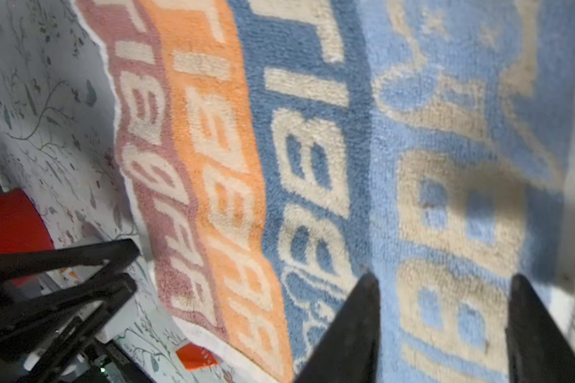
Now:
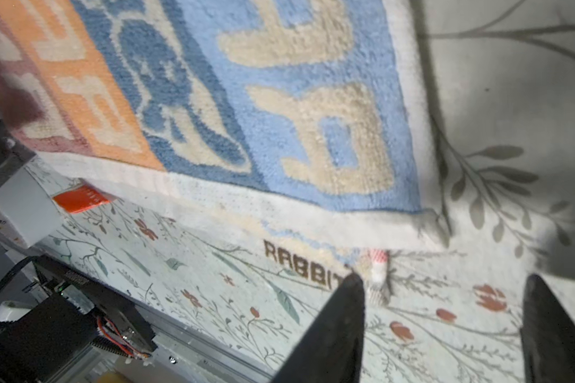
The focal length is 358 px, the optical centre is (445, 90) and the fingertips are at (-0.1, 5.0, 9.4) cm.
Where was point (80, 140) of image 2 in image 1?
[221, 329]
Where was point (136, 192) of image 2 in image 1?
[253, 380]
